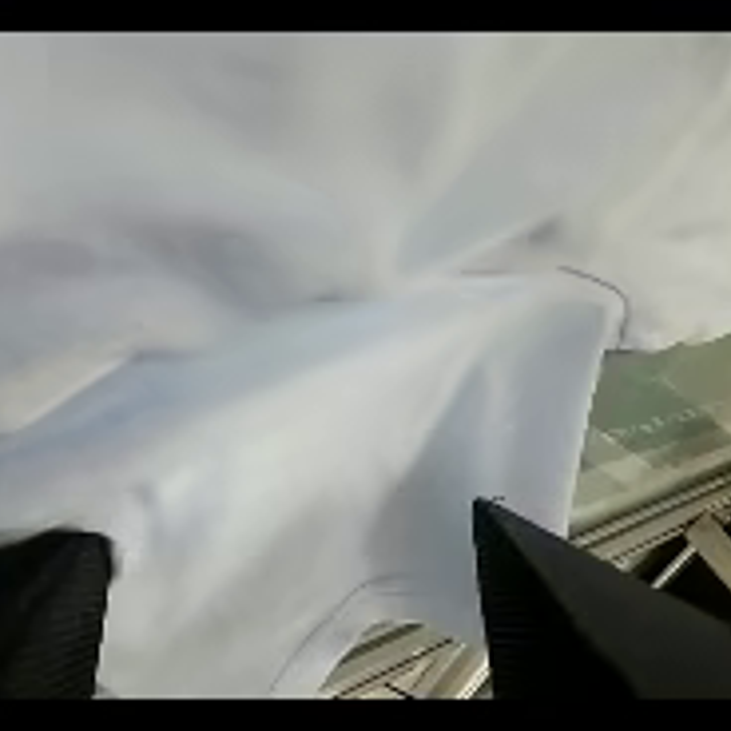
closer one? the spot at pixel (x=725, y=458) / the spot at pixel (x=212, y=89) Answer: the spot at pixel (x=212, y=89)
Depth reading at the spot at pixel (x=446, y=252)? Answer: 0.195 m
What's the depth to the spot at pixel (x=681, y=311)? Answer: 0.300 m
